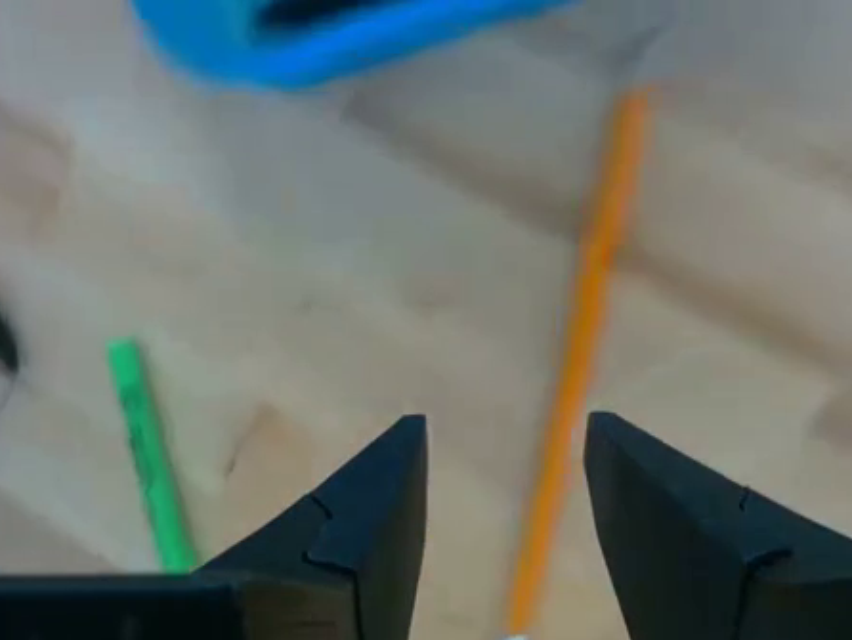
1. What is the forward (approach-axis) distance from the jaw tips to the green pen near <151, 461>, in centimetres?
about 8.8 cm
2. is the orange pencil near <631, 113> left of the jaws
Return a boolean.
false
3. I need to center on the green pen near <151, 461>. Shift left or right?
left
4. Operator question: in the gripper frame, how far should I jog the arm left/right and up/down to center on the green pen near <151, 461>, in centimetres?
left 11.7 cm; down 5.7 cm
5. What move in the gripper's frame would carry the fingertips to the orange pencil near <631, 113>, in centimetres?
right 3.3 cm; up 5.4 cm; forward 7.7 cm
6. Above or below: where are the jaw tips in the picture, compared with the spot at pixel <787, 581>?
above
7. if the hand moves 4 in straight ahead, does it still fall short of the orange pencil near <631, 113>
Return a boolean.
false
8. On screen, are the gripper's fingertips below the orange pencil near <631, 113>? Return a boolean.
true
